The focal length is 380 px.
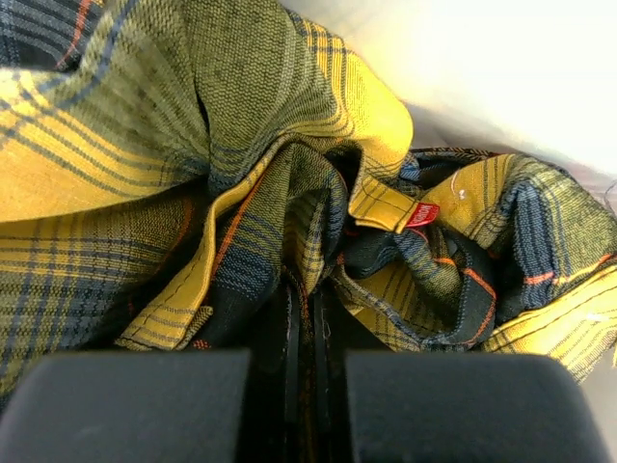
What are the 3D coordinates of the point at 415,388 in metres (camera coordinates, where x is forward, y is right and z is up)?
(0.035, 0.010, -0.014)

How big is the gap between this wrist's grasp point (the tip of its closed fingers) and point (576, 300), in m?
0.093

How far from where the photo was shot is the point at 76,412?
0.103 ft

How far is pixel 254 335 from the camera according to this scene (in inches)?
3.46

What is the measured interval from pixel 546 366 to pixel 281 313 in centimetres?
7.3

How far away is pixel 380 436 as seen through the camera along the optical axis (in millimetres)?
33

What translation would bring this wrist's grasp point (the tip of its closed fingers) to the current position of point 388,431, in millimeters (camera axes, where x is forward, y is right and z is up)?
(-116, 8, 2)

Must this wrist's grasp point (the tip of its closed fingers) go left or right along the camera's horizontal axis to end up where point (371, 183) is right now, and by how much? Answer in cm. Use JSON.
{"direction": "right", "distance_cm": 2.4}

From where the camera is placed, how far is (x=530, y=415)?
0.031 metres

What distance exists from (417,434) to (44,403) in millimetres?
32

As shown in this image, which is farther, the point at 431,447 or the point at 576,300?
the point at 576,300

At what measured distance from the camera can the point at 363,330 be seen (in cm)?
9.1

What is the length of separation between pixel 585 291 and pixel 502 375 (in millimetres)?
117

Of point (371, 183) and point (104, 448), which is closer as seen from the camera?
point (104, 448)

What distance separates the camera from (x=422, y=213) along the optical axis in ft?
0.462

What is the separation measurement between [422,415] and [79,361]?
3.2cm

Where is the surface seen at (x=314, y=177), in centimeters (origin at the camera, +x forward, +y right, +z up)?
(12.9, 0.1, 2.0)

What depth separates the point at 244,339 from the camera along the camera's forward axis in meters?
0.087

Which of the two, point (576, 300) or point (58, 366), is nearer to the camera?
point (58, 366)

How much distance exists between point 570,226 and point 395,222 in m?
0.057

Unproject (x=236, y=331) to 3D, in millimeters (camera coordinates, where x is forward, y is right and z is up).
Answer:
(89, -18, -23)

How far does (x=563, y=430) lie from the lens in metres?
0.030

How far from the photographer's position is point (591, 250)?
12.5 centimetres
